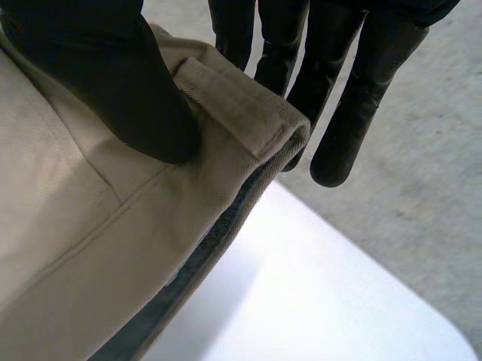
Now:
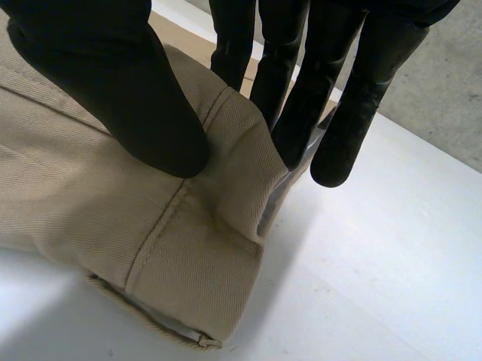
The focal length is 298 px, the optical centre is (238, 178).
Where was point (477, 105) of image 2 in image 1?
[403, 222]
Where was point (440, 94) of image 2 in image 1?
[372, 206]
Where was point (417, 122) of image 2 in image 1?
[351, 228]
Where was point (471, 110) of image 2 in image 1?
[398, 225]
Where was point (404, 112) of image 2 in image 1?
[340, 217]
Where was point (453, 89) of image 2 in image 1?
[384, 203]
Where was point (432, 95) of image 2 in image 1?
[365, 206]
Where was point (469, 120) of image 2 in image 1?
[397, 235]
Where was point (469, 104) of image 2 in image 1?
[397, 220]
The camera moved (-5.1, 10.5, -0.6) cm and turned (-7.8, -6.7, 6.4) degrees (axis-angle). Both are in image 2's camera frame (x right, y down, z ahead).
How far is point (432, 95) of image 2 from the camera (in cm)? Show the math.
Same point in image 1: (365, 206)
Lens distortion: small
Without the rotation = (365, 206) rotated by (7.8, 6.7, -6.4) degrees = (409, 149)
Disparity in y = 149 - 95 = 54 px
Pixels from centre = 149 - 178 = -29 px
Depth = (focal length * move down - pixels from centre * move ahead) / disparity = (298 * 10.5 - (-29) * (-0.6)) / 54 = (3129 - 17.4) / 54 = 3111.6 / 54 = 57.6 cm
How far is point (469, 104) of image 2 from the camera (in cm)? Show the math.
Same point in image 1: (397, 220)
Lens distortion: small
Without the rotation = (397, 220) rotated by (7.8, 6.7, -6.4) degrees = (446, 160)
Disparity in y = 160 - 104 = 56 px
Pixels from centre = 160 - 178 = -18 px
Depth = (focal length * move down - pixels from centre * move ahead) / disparity = (298 * 10.5 - (-18) * (-0.6)) / 56 = (3129 - 10.8) / 56 = 3118.2 / 56 = 55.7 cm
